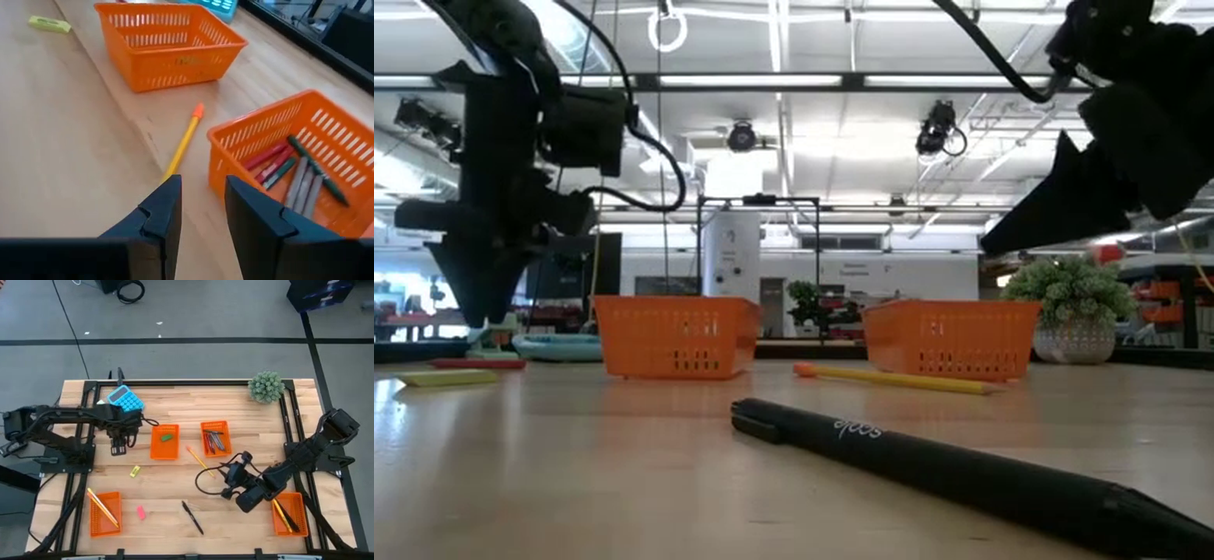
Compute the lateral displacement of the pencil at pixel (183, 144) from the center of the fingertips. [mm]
That's 10 millimeters left.
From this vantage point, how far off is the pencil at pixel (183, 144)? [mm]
I'd say 237 millimeters.
